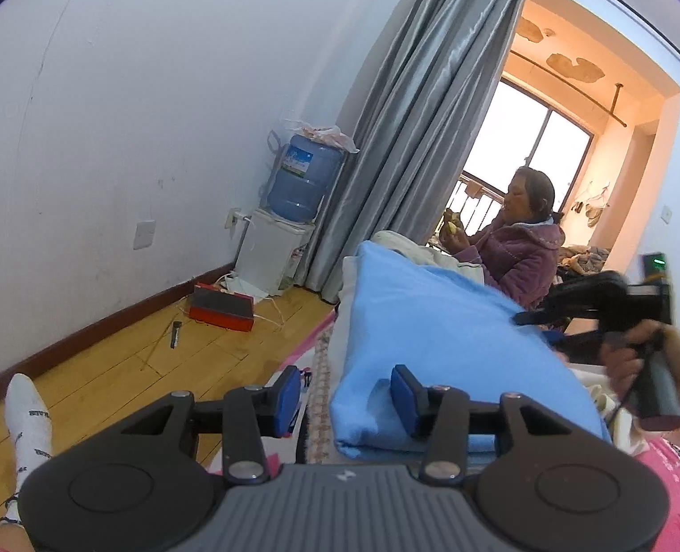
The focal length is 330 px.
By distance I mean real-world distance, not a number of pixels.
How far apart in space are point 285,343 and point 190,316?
39.3cm

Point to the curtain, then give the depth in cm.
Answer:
(413,138), 143.8 cm

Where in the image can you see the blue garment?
(431, 329)

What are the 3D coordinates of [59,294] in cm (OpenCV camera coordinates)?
(-72.3, 3.1, 63.9)

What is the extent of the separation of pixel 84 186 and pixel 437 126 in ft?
4.54

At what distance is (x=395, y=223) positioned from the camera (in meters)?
1.56

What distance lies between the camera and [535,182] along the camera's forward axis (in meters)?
1.02

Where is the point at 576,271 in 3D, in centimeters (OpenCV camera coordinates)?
(148.2, -5.3, 172.2)

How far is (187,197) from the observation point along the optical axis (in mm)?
1031

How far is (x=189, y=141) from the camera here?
0.91m

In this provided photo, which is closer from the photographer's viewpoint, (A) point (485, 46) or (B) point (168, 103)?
(B) point (168, 103)

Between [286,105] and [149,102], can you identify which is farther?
[286,105]

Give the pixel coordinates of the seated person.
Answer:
(520, 253)

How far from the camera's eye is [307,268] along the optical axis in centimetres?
177.6

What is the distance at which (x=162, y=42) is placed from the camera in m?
0.60

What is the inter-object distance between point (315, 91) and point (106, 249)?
1.21 meters

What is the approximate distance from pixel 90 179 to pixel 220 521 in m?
0.86

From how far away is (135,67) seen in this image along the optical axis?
572mm

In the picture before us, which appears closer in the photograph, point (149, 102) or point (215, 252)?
point (149, 102)

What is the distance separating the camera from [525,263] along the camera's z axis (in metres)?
1.01
